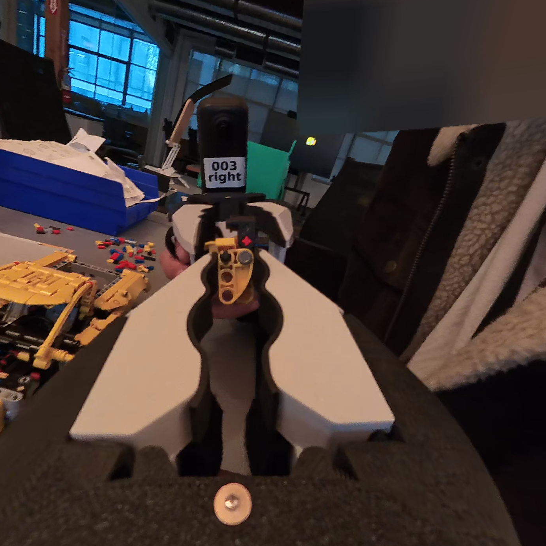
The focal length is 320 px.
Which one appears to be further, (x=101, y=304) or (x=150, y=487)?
(x=101, y=304)

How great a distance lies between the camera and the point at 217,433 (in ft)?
0.786

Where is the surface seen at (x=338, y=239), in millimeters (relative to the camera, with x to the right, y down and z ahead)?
(262, -135, 1360)

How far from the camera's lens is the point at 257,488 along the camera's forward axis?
1.99 inches

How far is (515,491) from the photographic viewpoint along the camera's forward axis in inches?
6.78

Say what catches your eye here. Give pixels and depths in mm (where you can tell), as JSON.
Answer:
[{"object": "table", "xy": [135, 223]}, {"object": "blue bin", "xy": [46, 188], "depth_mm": 520}]

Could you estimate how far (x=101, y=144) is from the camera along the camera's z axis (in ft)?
2.196

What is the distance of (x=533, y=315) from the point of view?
15.8cm

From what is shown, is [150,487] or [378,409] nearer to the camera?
[150,487]

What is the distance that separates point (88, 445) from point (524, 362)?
178mm

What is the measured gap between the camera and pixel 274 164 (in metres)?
1.473

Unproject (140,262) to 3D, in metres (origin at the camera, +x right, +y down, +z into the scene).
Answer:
(-0.216, -0.016, 0.489)

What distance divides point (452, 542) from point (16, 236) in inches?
22.86

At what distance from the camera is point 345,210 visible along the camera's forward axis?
1419mm

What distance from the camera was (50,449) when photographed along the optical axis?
5.5 cm

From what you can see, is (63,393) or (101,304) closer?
(63,393)

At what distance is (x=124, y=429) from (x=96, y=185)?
564mm
